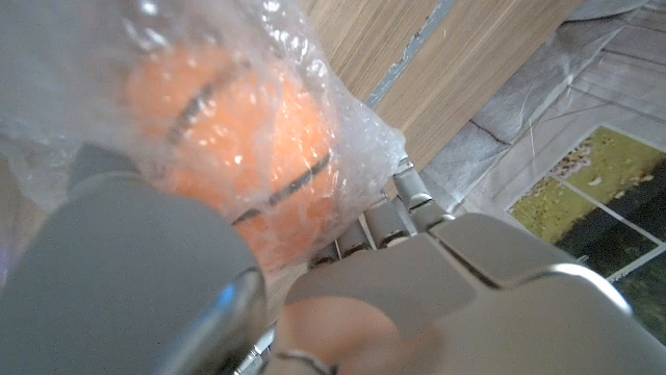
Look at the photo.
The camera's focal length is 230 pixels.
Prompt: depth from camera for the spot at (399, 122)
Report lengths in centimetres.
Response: 29 cm

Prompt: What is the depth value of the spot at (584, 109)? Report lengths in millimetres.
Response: 315 mm

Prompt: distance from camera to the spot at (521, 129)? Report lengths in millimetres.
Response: 363 mm

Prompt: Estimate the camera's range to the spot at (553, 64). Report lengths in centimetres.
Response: 35 cm

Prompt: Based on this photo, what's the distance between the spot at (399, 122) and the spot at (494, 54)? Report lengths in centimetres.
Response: 16 cm

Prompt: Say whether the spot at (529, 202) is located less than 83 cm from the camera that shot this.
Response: yes

